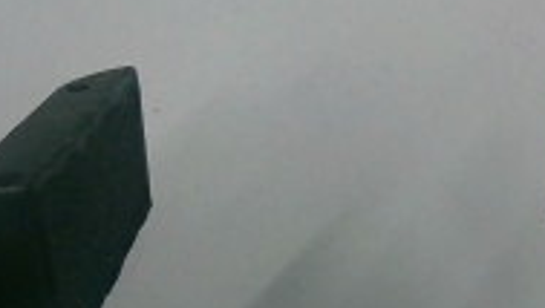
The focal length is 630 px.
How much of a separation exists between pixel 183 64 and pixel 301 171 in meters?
0.045

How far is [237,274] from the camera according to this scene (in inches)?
5.30

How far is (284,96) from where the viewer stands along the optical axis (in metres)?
0.158

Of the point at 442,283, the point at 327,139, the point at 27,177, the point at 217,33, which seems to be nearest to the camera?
the point at 27,177

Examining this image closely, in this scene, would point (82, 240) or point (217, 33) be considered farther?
point (217, 33)

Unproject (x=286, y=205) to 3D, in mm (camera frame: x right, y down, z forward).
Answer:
(4, 12, 142)

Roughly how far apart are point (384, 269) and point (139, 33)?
0.303 ft

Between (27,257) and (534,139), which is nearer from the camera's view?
(27,257)

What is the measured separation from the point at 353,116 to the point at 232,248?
0.145ft

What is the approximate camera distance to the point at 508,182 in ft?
0.461

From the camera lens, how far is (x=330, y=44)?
166mm

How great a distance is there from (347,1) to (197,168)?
6.5cm

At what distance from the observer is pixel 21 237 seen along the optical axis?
75mm

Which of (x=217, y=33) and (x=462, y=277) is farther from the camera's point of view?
(x=217, y=33)

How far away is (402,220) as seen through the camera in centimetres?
13.8

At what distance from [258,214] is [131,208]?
4.5 centimetres

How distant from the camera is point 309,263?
0.443ft

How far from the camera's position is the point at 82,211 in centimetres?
8.5

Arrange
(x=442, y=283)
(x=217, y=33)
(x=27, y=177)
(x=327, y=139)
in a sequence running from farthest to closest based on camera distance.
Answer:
(x=217, y=33) → (x=327, y=139) → (x=442, y=283) → (x=27, y=177)

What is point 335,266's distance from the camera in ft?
0.439

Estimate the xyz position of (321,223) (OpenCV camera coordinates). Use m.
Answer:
(0.011, 0.015, 0.139)

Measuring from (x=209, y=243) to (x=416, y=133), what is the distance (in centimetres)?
5.5

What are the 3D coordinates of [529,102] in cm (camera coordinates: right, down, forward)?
(6.4, -1.3, 15.1)
